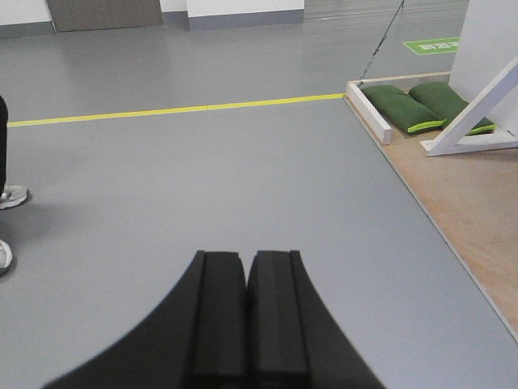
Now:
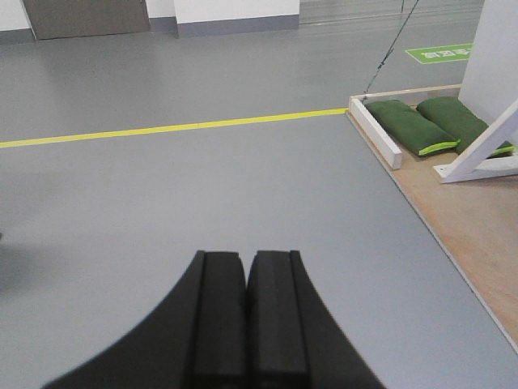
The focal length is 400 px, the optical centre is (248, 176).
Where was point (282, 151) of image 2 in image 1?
[283, 130]
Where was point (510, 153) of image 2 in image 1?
[491, 131]
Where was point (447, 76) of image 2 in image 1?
[441, 66]
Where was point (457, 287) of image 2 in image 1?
[433, 239]
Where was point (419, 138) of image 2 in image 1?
[408, 118]
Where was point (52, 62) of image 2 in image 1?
[71, 52]
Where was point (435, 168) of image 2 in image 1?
[421, 143]
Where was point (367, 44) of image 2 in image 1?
[368, 36]
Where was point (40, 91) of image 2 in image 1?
[60, 77]
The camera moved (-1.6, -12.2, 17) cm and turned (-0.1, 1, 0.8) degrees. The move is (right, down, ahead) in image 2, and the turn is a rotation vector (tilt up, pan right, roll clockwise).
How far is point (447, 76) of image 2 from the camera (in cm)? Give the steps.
In image 1: (441, 66)
Lens distortion: small
Without the rotation = (441, 66) rotated by (0.1, -1, -0.8) degrees = (431, 64)
Shift in x = 431 − 447 = -16 px
Pixels from centre = 431 − 248 = 183 px
Depth = (focal length × move right − pixels from centre × move ahead) ÷ shift = (400 × (-1.6) − 183 × 17) ÷ (-16) = (-640 − 3111) ÷ (-16) = -3751 ÷ (-16) = 234.4 cm
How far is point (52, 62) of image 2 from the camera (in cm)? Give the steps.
In image 1: (71, 52)
Lens distortion: small
Without the rotation = (71, 52) rotated by (0.1, -1, -0.8) degrees = (61, 53)
Shift in x = 61 − 52 = 9 px, too small to triangulate
Depth by eye ≈ 297.0 cm
